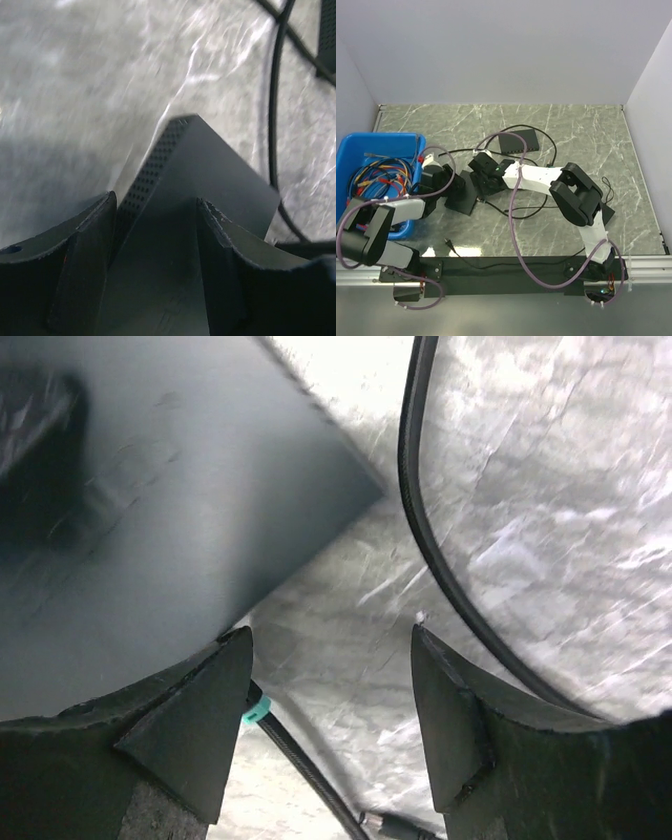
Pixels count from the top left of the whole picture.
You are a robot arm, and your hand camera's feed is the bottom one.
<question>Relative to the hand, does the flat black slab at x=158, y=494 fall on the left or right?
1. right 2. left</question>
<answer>2</answer>
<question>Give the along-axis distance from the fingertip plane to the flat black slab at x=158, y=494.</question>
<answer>1.7cm</answer>
